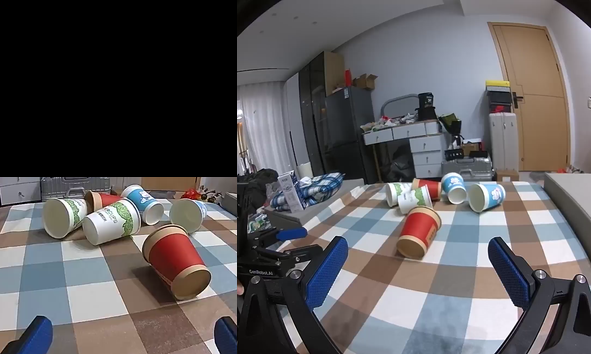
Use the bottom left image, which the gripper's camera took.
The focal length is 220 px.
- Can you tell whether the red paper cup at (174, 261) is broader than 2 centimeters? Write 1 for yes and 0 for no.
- 1
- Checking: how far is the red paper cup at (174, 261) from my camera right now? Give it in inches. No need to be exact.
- 10 inches.
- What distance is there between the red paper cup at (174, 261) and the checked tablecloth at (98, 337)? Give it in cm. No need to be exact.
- 12 centimeters.
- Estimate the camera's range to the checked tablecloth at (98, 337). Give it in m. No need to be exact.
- 0.21 meters.
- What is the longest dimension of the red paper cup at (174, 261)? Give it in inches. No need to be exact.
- 4 inches.
